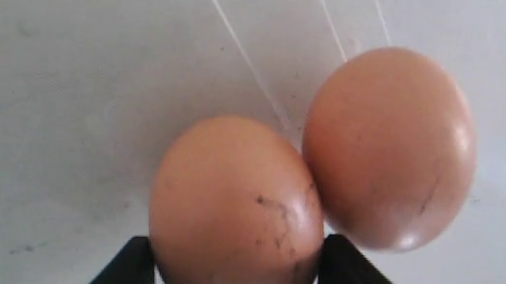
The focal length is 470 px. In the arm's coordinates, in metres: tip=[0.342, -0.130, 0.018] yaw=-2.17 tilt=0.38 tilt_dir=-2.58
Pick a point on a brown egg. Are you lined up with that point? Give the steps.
Brown egg: pixel (389, 139)
Going straight down, the gripper lands at: (236, 268)
Error right in the picture ~ 0.033 m
Error up in the picture ~ 0.036 m
Picture right, in the arm's axes = (cos(yaw), sin(yaw)) = (cos(-2.17), sin(-2.17)) = (-0.564, -0.826)
Picture up, in the arm's axes = (-sin(yaw), cos(yaw)) = (0.826, -0.564)
Move = error right * picture right + error up * picture up = 0.033 * (-0.564, -0.826) + 0.036 * (0.826, -0.564) = (0.011, -0.048) m
Goal = tip + move = (0.342, -0.130) + (0.011, -0.048) = (0.353, -0.178) m
Distance to move = sqrt(0.011**2 + (-0.048)**2) = 0.049 m
Lined up (within 0.02 m)? 0.049 >= 0.02, so no
